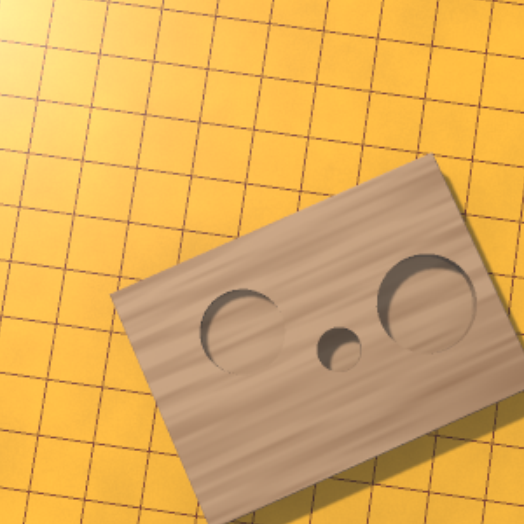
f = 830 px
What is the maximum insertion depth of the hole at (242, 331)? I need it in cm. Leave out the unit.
0.4
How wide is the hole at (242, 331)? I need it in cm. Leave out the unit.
3.1
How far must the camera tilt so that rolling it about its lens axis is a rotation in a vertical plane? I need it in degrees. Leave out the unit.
83
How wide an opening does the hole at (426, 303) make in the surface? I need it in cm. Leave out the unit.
3.6
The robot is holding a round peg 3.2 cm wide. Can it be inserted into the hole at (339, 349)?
No
